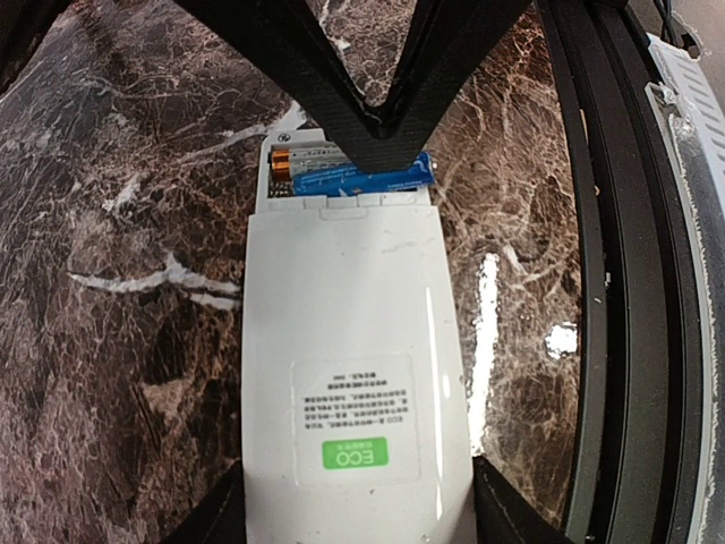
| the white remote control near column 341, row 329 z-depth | 9.3 centimetres. |
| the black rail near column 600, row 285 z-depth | 11.5 centimetres. |
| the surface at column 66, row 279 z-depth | 11.9 centimetres. |
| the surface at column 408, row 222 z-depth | 10.5 centimetres. |
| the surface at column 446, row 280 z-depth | 9.9 centimetres. |
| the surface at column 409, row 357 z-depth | 9.1 centimetres. |
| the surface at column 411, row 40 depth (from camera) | 7.6 centimetres. |
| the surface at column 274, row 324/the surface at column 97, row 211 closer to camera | The surface at column 274, row 324. |
